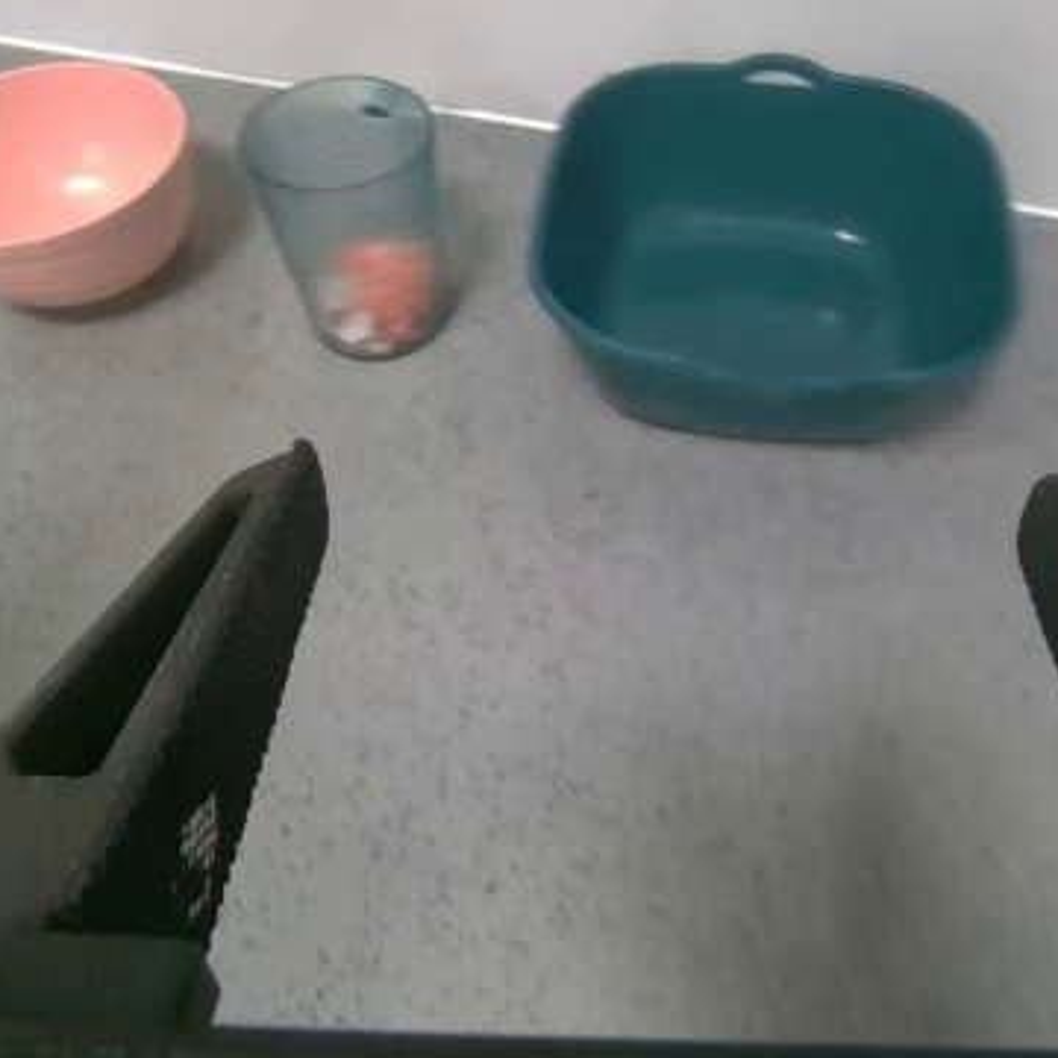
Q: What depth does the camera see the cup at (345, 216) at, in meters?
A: 0.405m.
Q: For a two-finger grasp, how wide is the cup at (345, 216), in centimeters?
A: 7.4cm.
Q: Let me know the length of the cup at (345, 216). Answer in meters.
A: 0.129m.
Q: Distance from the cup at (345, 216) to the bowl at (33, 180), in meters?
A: 0.231m.
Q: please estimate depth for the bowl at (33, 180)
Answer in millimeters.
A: 511mm.
